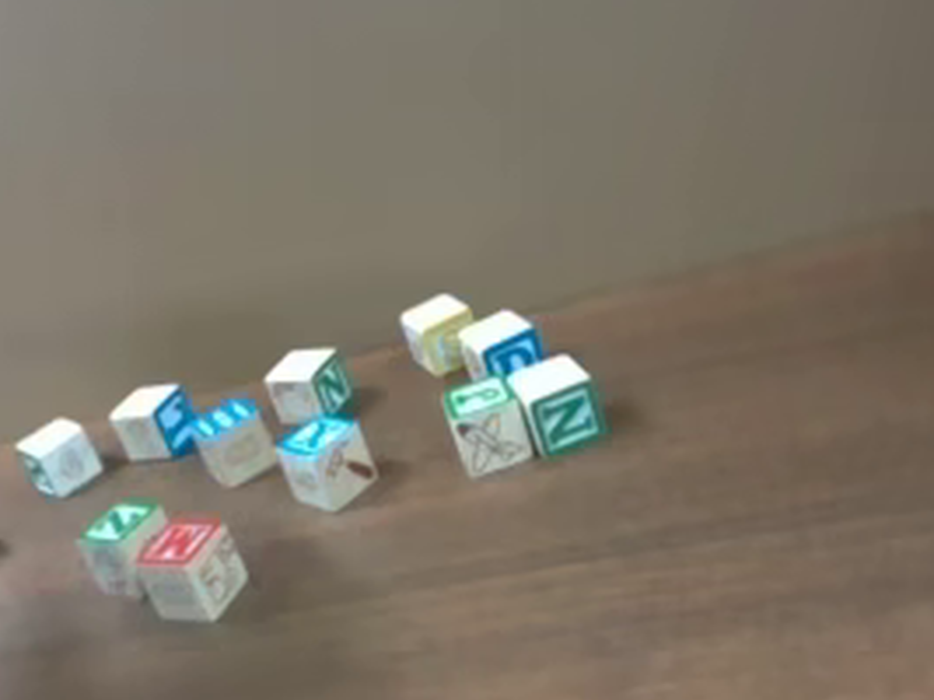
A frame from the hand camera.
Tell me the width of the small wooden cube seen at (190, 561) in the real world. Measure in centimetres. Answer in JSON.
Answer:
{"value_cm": 4.0}
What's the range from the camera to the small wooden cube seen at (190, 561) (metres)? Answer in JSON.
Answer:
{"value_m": 0.454}
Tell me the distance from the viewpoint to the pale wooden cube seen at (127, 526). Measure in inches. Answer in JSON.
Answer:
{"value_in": 19.5}
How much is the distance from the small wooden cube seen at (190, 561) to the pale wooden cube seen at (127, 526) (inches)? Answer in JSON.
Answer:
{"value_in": 2.1}
